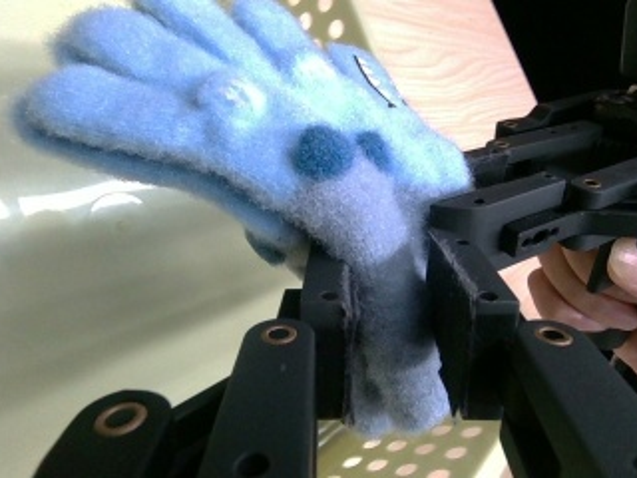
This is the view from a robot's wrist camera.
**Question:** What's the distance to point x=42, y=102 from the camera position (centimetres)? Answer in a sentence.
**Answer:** The camera is separated from point x=42, y=102 by 8.0 centimetres.

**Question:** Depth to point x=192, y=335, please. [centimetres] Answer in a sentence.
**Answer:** The estimated depth of point x=192, y=335 from the camera is 19.7 centimetres.

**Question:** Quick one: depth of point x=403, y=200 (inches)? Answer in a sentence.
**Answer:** Along the camera's viewing axis, point x=403, y=200 is 3.9 inches out.

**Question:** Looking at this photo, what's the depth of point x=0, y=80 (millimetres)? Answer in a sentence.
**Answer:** The distance from the camera to point x=0, y=80 is 177 millimetres.

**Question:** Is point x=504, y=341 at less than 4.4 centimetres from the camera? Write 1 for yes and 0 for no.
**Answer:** 0

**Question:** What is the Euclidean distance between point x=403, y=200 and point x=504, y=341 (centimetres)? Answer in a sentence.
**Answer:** The Euclidean distance from point x=403, y=200 to point x=504, y=341 measures 4.3 centimetres.

